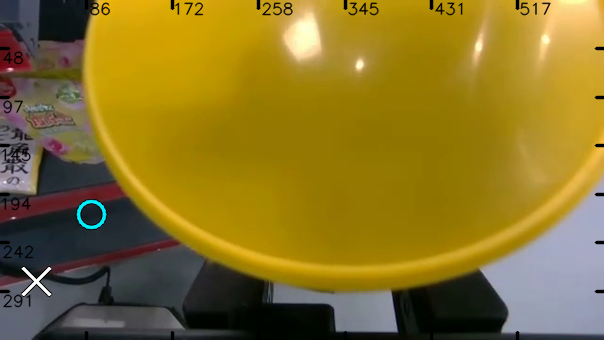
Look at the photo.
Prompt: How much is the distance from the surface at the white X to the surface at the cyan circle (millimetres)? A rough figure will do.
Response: ~266 mm

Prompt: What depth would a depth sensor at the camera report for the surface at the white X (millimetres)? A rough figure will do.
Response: Roughly 996 mm from the viewpoint.

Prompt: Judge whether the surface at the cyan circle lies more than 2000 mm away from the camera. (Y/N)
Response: N

